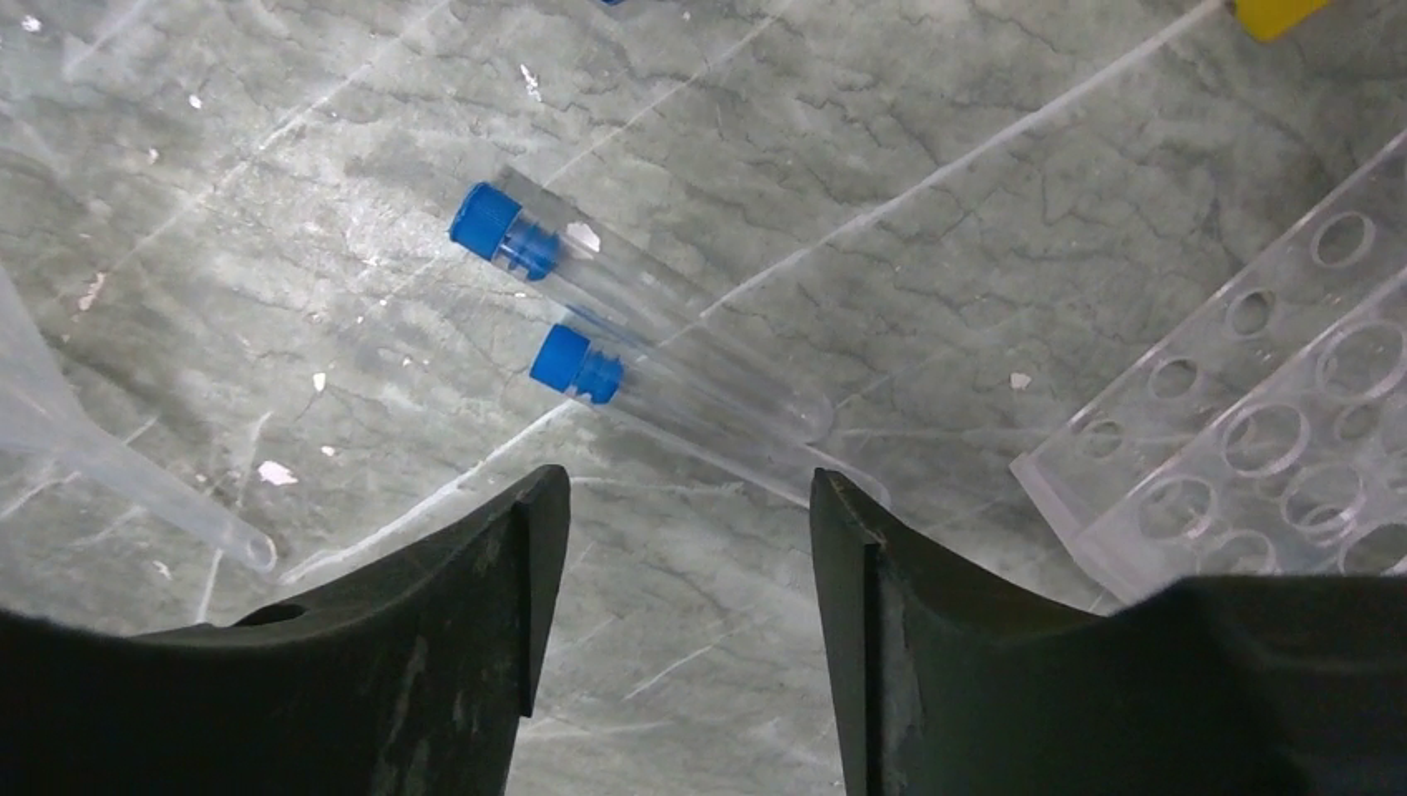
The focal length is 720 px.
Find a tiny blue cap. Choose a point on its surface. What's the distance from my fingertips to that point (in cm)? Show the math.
Where the fingertips would meet: at (688, 485), depth ≈ 14.9 cm
Tiny blue cap: at (569, 368), depth ≈ 14.8 cm
Forward = object depth - fingertip depth = 14.8 - 14.9 = -0.1 cm
Right of the fingertips ≈ -2.4 cm
Down from the fingertips ≈ -2.4 cm
Distance = sqrt(forward^2 + right^2 + down^2) = sqrt((-0.1)^2 + (-2.4)^2 + (-2.4)^2) = 3.4 cm
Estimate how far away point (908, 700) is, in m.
0.08
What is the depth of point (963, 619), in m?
0.07
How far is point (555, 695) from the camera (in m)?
0.20
